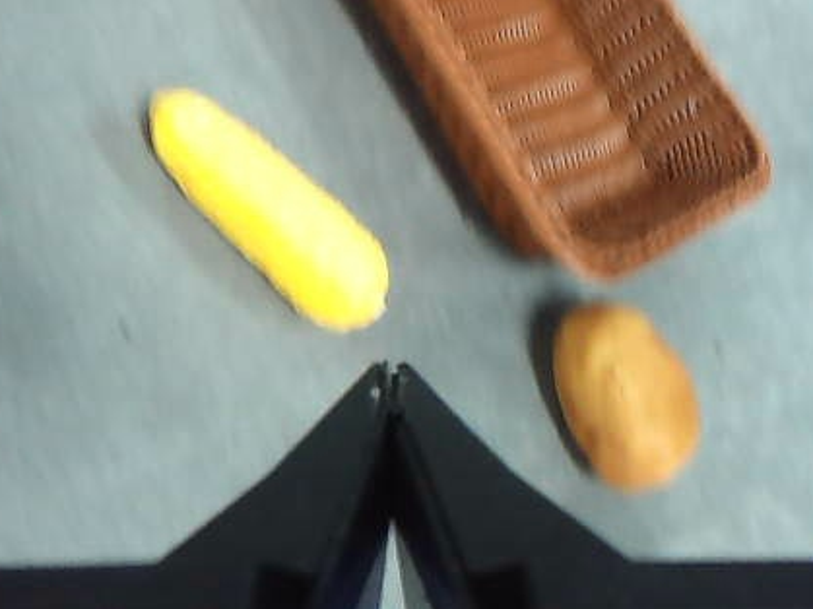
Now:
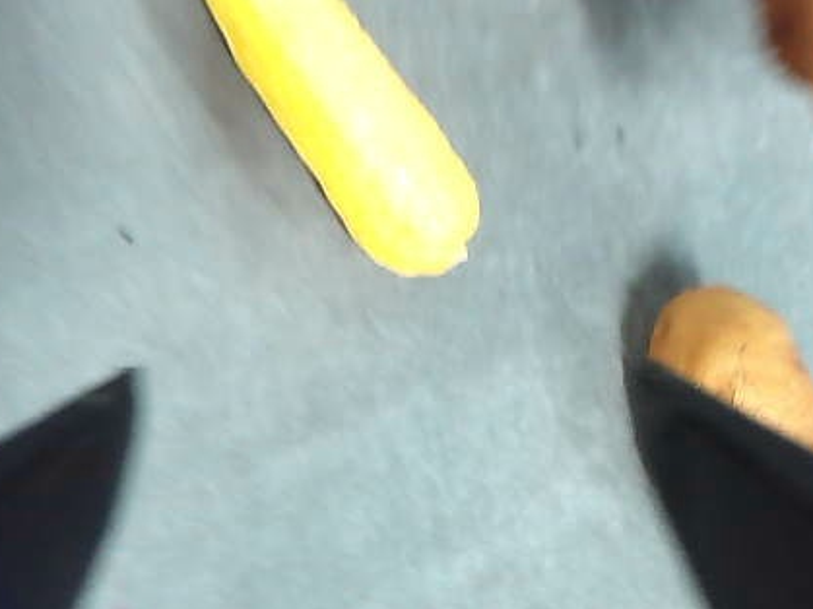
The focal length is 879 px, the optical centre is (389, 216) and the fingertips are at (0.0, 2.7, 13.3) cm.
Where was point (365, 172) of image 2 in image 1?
[295, 253]
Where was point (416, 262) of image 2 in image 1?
[346, 317]
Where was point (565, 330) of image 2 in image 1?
[483, 361]
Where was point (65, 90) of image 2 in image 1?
[64, 234]
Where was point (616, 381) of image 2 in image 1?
[533, 395]
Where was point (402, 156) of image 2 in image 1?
[320, 235]
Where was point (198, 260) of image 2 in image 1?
[182, 342]
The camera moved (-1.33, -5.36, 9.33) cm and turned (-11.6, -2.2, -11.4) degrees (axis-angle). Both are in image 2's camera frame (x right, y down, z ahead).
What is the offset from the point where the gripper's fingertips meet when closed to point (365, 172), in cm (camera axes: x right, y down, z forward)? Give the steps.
In image 1: (295, 253)
Lens distortion: small
With the camera's turn undone = (295, 253) rotated by (11.6, 2.2, 11.4) degrees = (340, 59)
Disparity in y = 59 - 172 = -113 px
Pixels from centre = 59 - 216 = -157 px
Depth = (focal length * move down - pixels from centre * move ahead) / disparity = (879 * (-5.36) - (-157) * 9.33) / (-113) = (-4711.44 - (-1464.81)) / (-113) = -3246.63 / (-113) = 28.7 cm
Right of the camera = (x - centre x) * depth / focal length = (365 - 389) * 28.7 / 879 = -0.8 cm
Down from the camera = (y - centre y) * depth / focal length = (172 - 216) * 28.7 / 879 = -1.4 cm
From the fingertips = (right, down, depth) - fingertips = (-0.8, -1.4, 28.7) - (0.0, 2.7, 13.3) = (-0.8, -4.1, 15.4) cm
Between the fingers? no
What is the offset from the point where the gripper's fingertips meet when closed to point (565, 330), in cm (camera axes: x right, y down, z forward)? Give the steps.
In image 1: (483, 361)
Lens distortion: small
With the camera's turn undone = (483, 361) rotated by (11.6, 2.2, 11.4) degrees = (503, 202)
Disparity in y = 202 - 330 = -128 px
Pixels from centre = 202 - 216 = -14 px
Depth = (focal length * move down - pixels from centre * move ahead) / disparity = (879 * (-5.36) - (-14) * 9.33) / (-128) = (-4711.44 - (-130.62)) / (-128) = -4580.82 / (-128) = 35.8 cm
Right of the camera = (x - centre x) * depth / focal length = (565 - 389) * 35.8 / 879 = 7.2 cm
Down from the camera = (y - centre y) * depth / focal length = (330 - 216) * 35.8 / 879 = 4.6 cm
From the fingertips = (right, down, depth) - fingertips = (7.2, 4.6, 35.8) - (0.0, 2.7, 13.3) = (7.2, 1.9, 22.5) cm
Between the fingers? no
